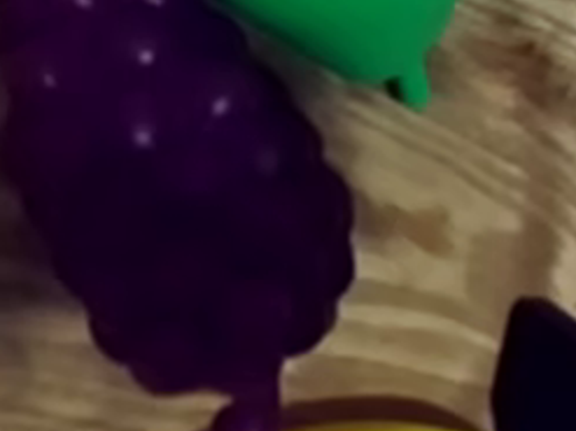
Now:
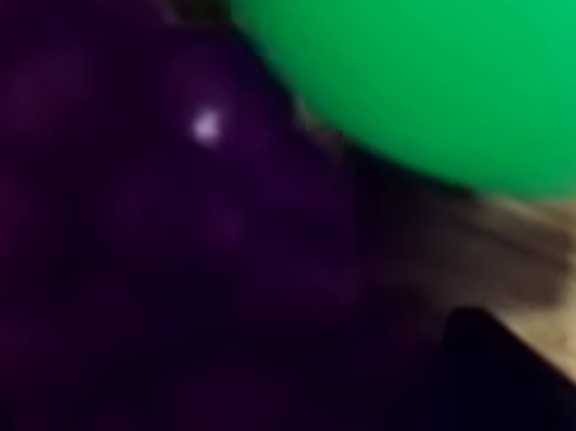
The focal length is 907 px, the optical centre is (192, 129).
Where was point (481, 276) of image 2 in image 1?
[380, 163]
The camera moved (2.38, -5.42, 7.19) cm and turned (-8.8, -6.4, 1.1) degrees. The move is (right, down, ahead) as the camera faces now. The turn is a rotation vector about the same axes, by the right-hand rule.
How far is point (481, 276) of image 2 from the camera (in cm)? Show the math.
Match in image 1: (380, 163)
Lens distortion: too large to triangulate
Depth ≈ 15.4 cm
